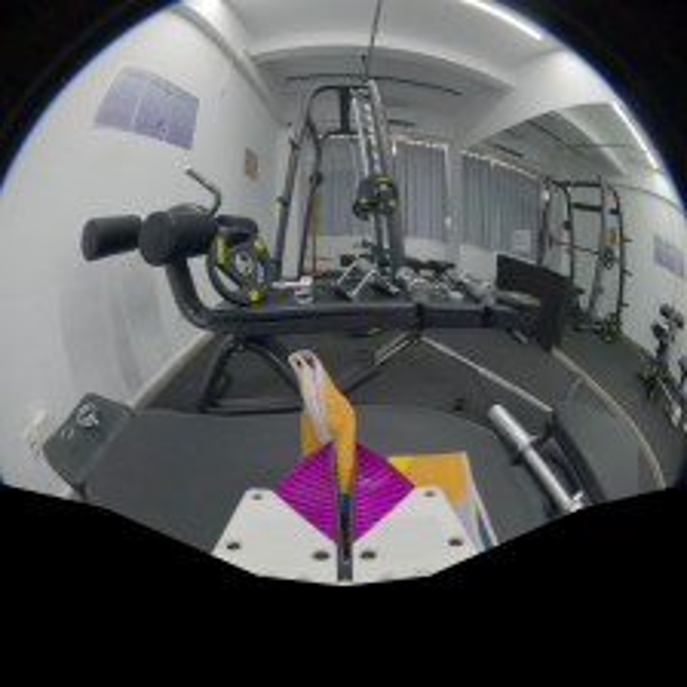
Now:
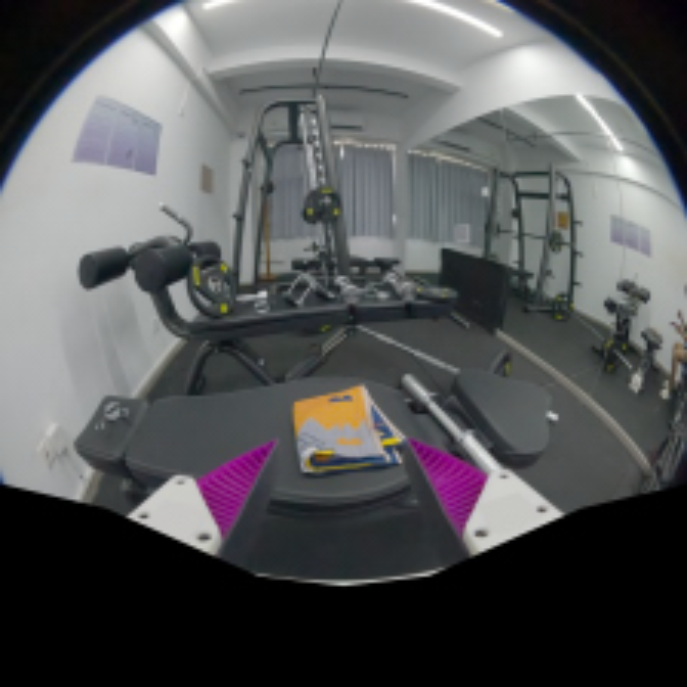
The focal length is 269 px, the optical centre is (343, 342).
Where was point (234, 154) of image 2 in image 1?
[281, 143]
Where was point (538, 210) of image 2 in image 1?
[589, 223]
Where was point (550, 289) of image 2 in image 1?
[601, 308]
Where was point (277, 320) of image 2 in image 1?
[322, 315]
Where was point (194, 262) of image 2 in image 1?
[220, 234]
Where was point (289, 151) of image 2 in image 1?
[340, 143]
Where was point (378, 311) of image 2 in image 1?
[452, 314]
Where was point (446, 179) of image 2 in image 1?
[499, 184]
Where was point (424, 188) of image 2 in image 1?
[478, 192]
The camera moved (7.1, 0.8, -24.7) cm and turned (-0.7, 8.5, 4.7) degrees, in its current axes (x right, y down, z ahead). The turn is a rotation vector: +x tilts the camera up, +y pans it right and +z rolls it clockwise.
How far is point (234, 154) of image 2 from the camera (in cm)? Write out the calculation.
Match in image 1: (281, 143)
Lens distortion: too large to triangulate
Depth by eye ≈ 308.5 cm
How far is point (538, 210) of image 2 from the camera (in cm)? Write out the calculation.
Match in image 1: (589, 223)
Lens distortion: too large to triangulate
Depth by eye ≈ 345.3 cm
